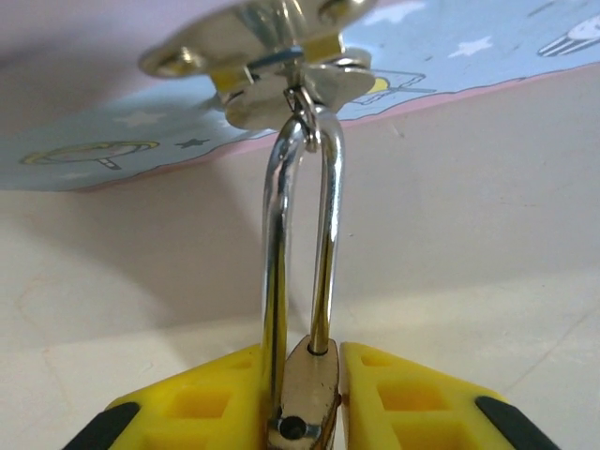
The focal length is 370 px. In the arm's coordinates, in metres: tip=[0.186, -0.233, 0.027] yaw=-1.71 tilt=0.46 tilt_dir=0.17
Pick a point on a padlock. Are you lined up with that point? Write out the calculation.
Padlock: at (309, 394)
Where the gripper would land: (307, 359)
Error right in the picture: about 0.003 m
Error up in the picture: about -0.001 m
Picture right, in the arm's axes = (cos(yaw), sin(yaw)) = (cos(-1.71), sin(-1.71)) = (-0.139, -0.990)
Picture up, in the arm's axes = (-sin(yaw), cos(yaw)) = (0.990, -0.139)
Move = error right * picture right + error up * picture up = 0.003 * (-0.139, -0.990) + (-0.001) * (0.990, -0.139) = (-0.001, -0.003) m
Target = tip + move = (0.186, -0.233) + (-0.001, -0.003) = (0.185, -0.236) m
Distance to move = sqrt((-0.001)^2 + (-0.003)^2) = 0.003 m
Lined up (within 0.02 m)? 0.003 < 0.02, so yes
